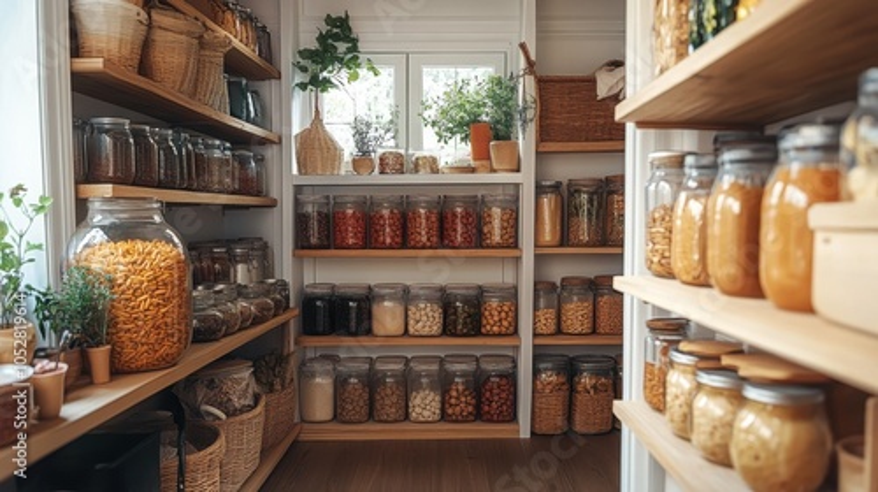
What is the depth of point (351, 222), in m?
2.99
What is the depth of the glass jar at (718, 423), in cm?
97.1
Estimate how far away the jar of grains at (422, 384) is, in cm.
299.4
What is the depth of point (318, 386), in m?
3.02
